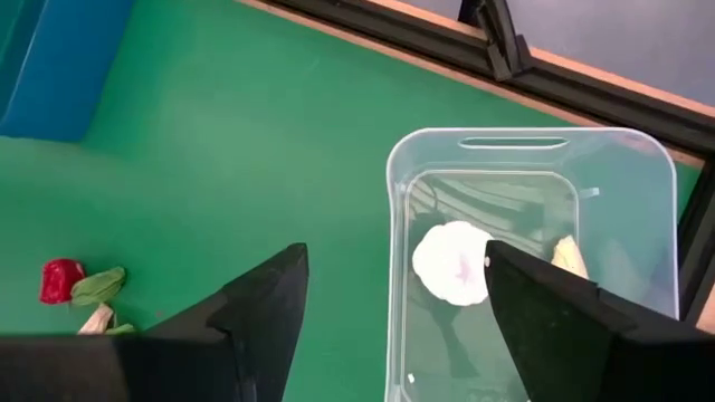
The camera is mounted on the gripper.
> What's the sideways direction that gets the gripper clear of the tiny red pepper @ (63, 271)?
Right.
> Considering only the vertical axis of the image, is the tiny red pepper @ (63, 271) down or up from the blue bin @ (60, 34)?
Down.
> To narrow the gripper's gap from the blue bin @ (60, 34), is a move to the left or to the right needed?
Left.
